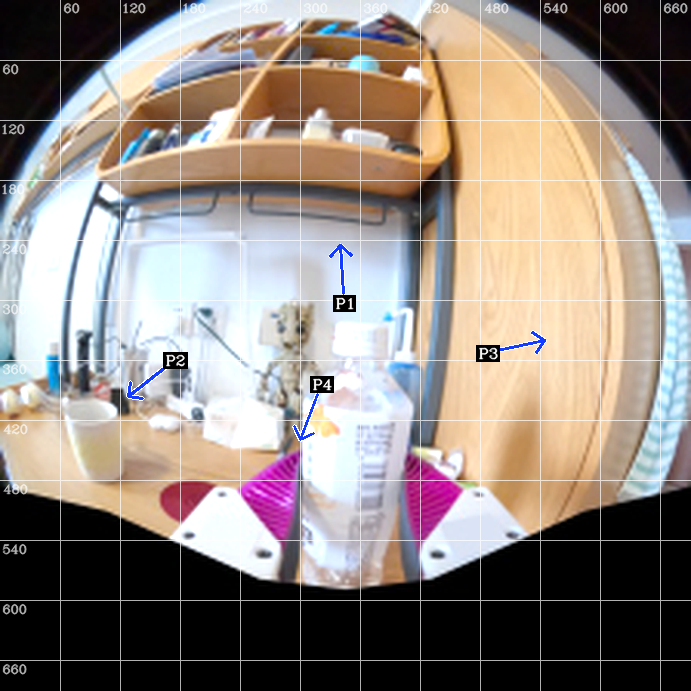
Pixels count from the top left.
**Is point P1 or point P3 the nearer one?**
Point P3

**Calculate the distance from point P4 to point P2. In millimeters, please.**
399mm

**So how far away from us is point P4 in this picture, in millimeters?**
465mm

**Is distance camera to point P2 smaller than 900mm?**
Yes

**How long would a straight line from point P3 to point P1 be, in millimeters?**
514mm

